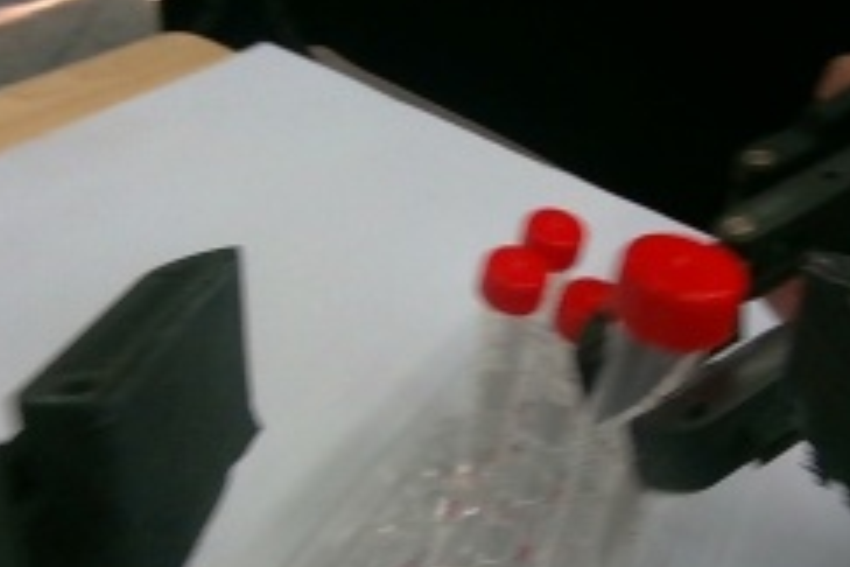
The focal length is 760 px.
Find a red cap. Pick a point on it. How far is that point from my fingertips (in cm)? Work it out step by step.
Where the fingertips would meet: at (513, 321), depth ≈ 11.4 cm
Red cap: at (680, 278), depth ≈ 14.7 cm
Ahead = object depth - fingertip depth = 14.7 - 11.4 = 3.3 cm
Right of the fingertips ≈ 3.5 cm
Down from the fingertips ≈ -0.6 cm
Distance = sqrt(ahead^2 + right^2 + down^2) = sqrt(3.3^2 + 3.5^2 + (-0.6)^2) = 4.8 cm
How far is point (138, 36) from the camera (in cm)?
188.8
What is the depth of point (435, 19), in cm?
120.0
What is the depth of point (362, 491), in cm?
30.6
